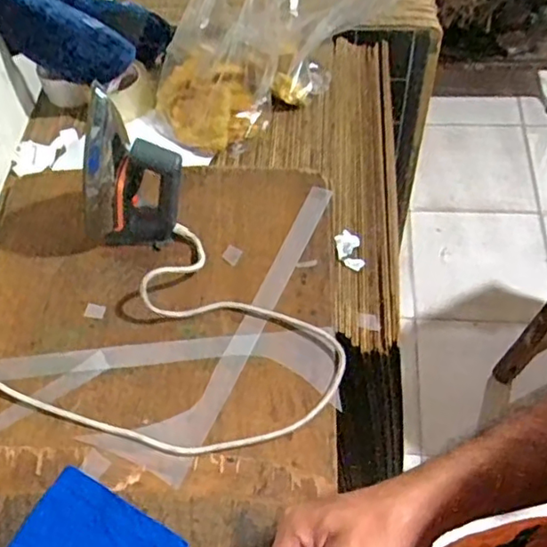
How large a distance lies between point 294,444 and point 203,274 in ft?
0.846

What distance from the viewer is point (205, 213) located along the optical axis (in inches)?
32.45

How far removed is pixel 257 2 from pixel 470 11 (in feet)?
4.745

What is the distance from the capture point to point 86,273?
0.783 meters

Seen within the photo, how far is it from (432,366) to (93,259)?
3.421 ft

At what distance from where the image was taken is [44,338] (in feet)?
2.411

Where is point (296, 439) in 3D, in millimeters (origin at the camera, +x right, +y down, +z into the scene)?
(25, 189, 644)

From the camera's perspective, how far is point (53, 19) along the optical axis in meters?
0.866

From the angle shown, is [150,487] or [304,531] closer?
[304,531]

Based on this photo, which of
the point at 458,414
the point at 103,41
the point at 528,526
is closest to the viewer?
the point at 528,526

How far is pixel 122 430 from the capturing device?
0.657 metres

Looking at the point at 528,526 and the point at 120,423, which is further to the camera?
the point at 120,423

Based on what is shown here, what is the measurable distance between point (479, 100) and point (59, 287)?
1.819 m

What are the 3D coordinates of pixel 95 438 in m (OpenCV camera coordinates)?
(-0.202, 0.189, 0.655)

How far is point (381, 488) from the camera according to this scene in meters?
0.351

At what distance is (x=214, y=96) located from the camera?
0.909 meters

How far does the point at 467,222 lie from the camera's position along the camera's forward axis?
6.072 ft

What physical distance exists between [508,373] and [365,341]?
907 mm

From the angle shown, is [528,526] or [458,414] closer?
[528,526]

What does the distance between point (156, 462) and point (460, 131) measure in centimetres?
176.9

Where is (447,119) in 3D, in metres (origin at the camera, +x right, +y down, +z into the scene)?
(0.597, -0.509, 2.125)

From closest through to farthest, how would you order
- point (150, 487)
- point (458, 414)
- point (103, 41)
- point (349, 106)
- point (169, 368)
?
point (150, 487) → point (169, 368) → point (103, 41) → point (349, 106) → point (458, 414)

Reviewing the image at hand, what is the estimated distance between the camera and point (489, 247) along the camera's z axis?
177.4 cm
